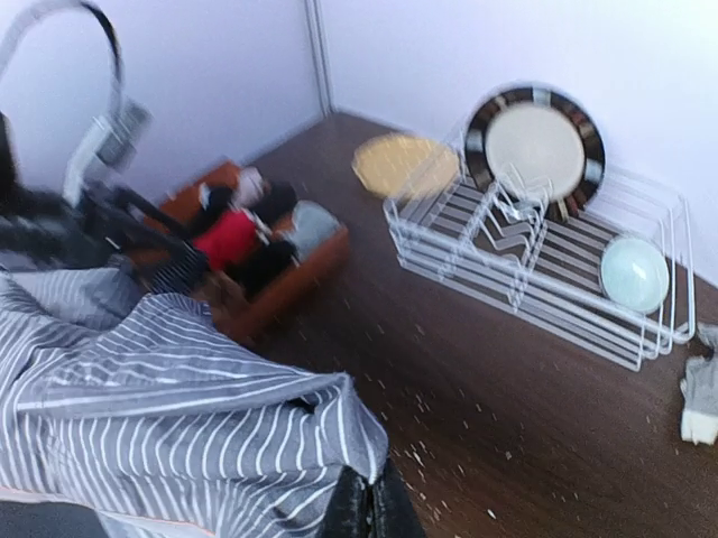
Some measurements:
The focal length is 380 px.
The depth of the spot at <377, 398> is 43 cm.
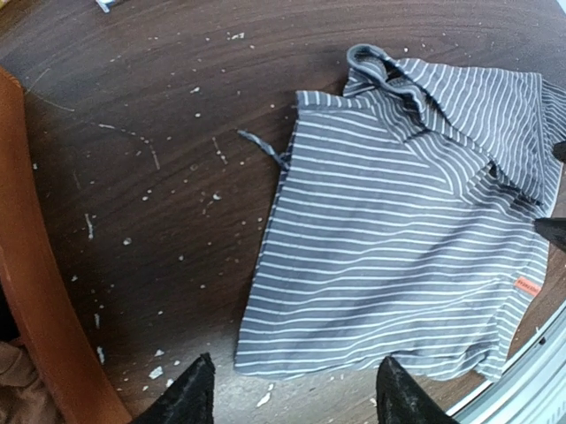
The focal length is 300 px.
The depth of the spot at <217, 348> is 16 cm.
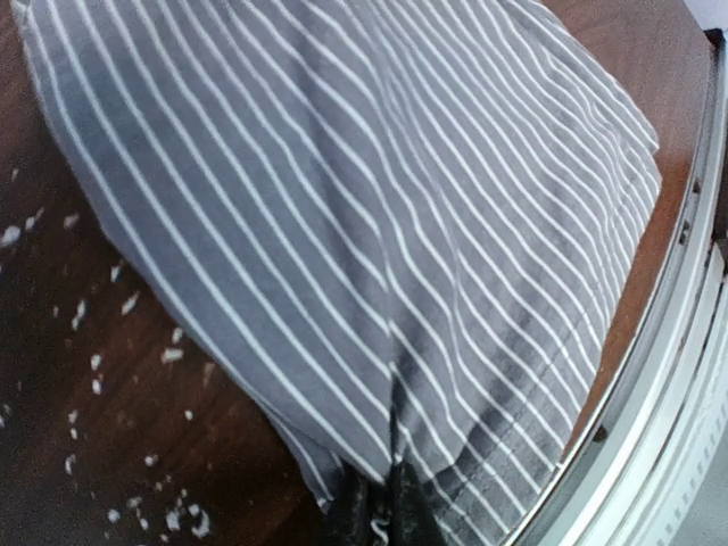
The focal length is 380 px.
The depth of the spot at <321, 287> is 9 cm.
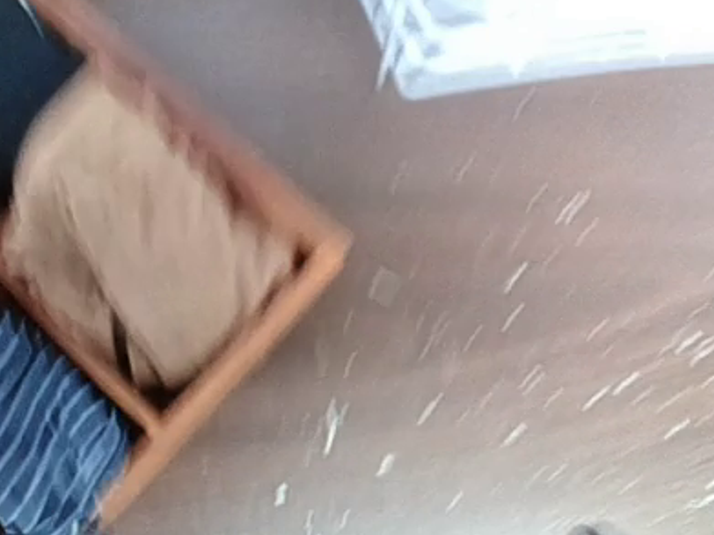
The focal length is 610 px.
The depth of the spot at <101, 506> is 17 cm.
